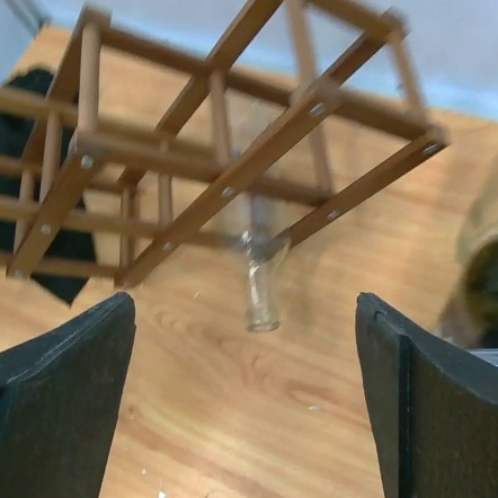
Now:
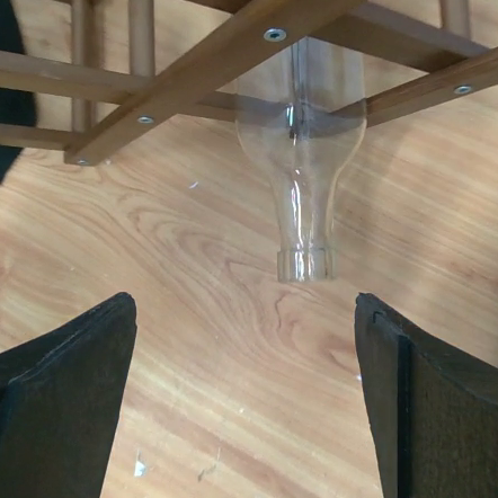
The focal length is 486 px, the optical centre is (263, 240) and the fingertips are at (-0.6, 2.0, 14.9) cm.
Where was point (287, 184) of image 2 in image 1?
[247, 268]
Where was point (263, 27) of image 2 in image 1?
[224, 186]
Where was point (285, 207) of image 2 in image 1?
[247, 287]
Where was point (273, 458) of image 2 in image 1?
[258, 475]
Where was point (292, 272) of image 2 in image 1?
[255, 319]
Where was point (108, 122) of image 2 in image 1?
[144, 254]
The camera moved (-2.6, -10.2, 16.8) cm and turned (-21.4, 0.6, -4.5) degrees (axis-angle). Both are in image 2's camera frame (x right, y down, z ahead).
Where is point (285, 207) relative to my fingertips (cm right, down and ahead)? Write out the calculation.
Same point in image 1: (247, 287)
Lens distortion: small
Without the rotation = (247, 287) rotated by (21.4, -0.6, 4.5) degrees = (245, 100)
Shift in y = 100 − 207 = -107 px
Pixels from centre = 100 − 240 = -140 px
Depth = (focal length × move down − pixels from centre × move ahead) / shift = (486 × (-10.2) − (-140) × 16.8) / (-107) = (-4957.2 − (-2352)) / (-107) = -2605.2 / (-107) = 24.3 cm
Right of the camera = (x − centre x) × depth / focal length = (285 − 263) × 24.3 / 486 = 1.1 cm
Down from the camera = (y − centre y) × depth / focal length = (207 − 240) × 24.3 / 486 = -1.6 cm
Offset = (right, down, depth) − fingertips = (1.1, -1.6, 24.3) − (-0.6, 2.0, 14.9) = (1.7, -3.6, 9.4) cm
Between the fingers? no
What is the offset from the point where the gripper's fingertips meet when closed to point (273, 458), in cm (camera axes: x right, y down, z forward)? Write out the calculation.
Same point in image 1: (258, 475)
Lens distortion: small
Without the rotation = (258, 475) rotated by (21.4, -0.6, 4.5) degrees = (244, 276)
Shift in y = 276 − 458 = -182 px
Pixels from centre = 276 − 240 = 36 px
Depth = (focal length × move down − pixels from centre × move ahead) / shift = (486 × (-10.2) − 36 × 16.8) / (-182) = (-4957.2 − 604.8) / (-182) = -5562 / (-182) = 30.6 cm
Right of the camera = (x − centre x) × depth / focal length = (273 − 263) × 30.6 / 486 = 0.6 cm
Down from the camera = (y − centre y) × depth / focal length = (458 − 240) × 30.6 / 486 = 13.7 cm
Offset = (right, down, depth) − fingertips = (0.6, 13.7, 30.6) − (-0.6, 2.0, 14.9) = (1.2, 11.7, 15.7) cm
Between the fingers? no
